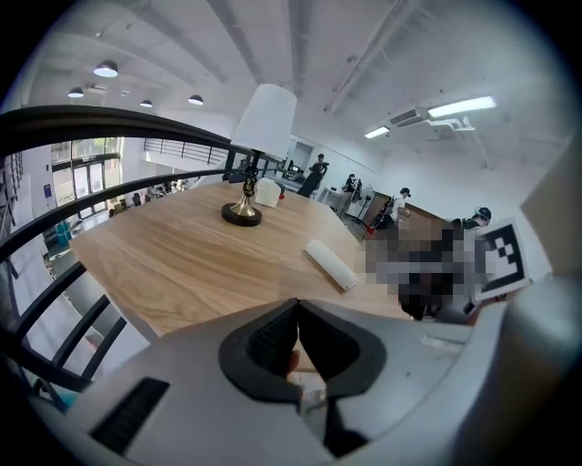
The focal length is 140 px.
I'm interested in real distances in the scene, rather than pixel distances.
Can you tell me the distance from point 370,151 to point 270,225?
18.567ft

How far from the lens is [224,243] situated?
0.29m

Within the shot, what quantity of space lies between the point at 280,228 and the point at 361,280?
0.981ft

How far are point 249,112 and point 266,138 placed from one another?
3.22 inches

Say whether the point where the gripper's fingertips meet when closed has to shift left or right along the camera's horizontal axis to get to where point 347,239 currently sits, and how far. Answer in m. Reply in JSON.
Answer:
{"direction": "right", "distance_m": 0.248}

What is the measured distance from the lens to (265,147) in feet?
0.98

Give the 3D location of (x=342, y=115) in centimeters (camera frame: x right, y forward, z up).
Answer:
(170.3, 367.4, 400.8)

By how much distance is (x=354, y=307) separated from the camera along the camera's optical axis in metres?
0.26

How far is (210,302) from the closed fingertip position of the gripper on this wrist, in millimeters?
149

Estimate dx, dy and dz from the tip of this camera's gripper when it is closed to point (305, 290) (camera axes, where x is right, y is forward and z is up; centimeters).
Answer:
(1.7, 14.9, -6.2)

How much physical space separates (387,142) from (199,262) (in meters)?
5.74

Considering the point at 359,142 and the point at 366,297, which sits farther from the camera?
the point at 359,142

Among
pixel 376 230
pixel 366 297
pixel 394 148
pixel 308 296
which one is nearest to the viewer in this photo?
pixel 308 296

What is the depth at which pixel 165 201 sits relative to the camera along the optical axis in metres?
0.34

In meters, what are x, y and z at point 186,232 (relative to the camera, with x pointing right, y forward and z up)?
(-0.245, 0.273, 0.000)

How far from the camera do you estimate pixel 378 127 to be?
2.70m

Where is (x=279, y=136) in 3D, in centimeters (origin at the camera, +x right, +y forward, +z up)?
(-3.2, 31.0, 24.6)

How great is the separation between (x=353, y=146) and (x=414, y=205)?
297.7 cm

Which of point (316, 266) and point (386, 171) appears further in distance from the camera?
point (386, 171)

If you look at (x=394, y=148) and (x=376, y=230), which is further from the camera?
(x=394, y=148)

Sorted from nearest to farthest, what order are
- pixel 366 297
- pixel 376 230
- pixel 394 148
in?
pixel 366 297 → pixel 376 230 → pixel 394 148

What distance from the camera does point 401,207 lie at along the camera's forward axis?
2734 mm

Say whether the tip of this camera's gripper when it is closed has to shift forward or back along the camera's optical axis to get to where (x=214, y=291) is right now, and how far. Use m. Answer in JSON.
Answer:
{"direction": "forward", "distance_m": 0.078}

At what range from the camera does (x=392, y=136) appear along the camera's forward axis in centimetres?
312.8

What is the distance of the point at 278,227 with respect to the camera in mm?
466

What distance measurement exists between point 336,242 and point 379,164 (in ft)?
18.37

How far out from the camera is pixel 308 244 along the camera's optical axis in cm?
39.2
